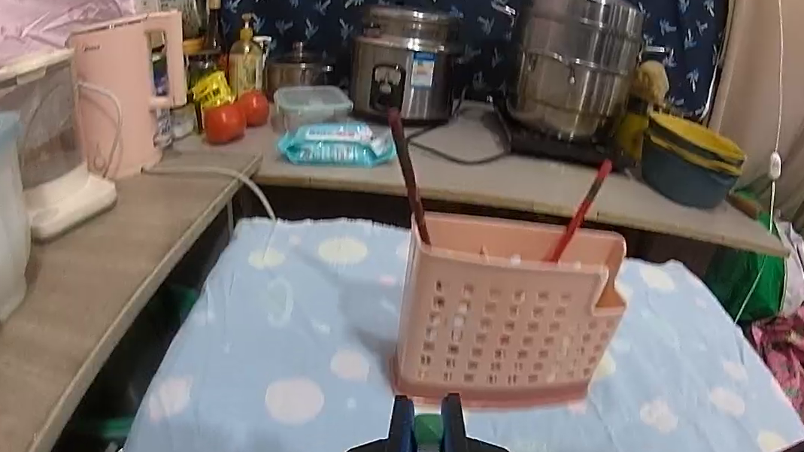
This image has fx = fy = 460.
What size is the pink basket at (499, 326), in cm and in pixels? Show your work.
True span ~ 15.9 cm
Edge pixels: (500, 406), (524, 222)
Span in pixels = sqrt((524 - 500)**2 + (406 - 222)**2) = 186 px
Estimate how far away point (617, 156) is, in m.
0.897
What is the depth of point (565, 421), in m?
0.389
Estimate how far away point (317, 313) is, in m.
0.458
